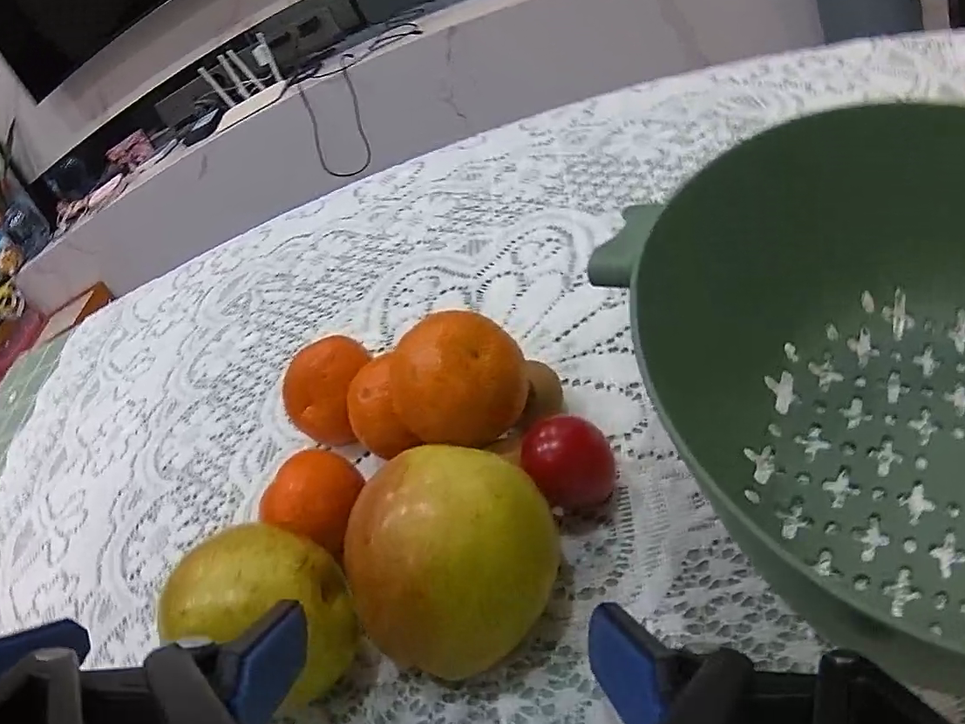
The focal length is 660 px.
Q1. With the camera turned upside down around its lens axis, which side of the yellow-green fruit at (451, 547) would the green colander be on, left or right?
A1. left

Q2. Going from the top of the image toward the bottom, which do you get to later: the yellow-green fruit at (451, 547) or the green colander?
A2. the yellow-green fruit

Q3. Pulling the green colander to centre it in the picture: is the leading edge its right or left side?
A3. left

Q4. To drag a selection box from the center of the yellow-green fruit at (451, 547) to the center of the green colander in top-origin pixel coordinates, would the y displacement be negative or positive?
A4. negative

